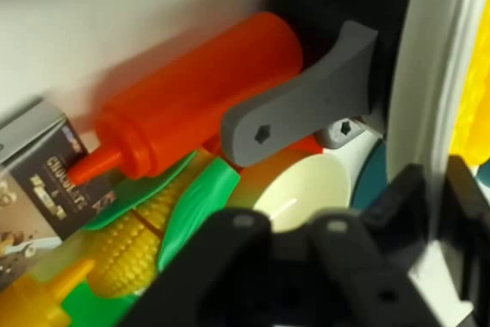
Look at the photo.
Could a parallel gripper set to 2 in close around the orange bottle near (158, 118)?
Yes.
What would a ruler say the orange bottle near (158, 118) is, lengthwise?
4.5 in.
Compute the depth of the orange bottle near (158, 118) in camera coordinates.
9.9 in.
